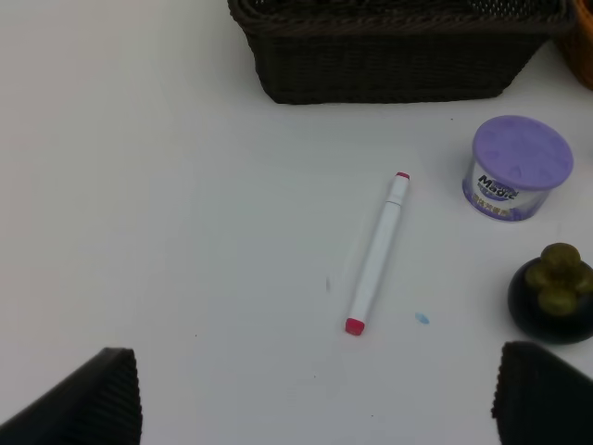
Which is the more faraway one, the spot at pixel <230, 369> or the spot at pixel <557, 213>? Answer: spot at pixel <557, 213>
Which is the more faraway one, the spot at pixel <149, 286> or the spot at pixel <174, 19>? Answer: spot at pixel <174, 19>
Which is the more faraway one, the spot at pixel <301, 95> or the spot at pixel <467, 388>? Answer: spot at pixel <301, 95>
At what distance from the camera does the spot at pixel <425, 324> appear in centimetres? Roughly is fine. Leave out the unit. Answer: 52
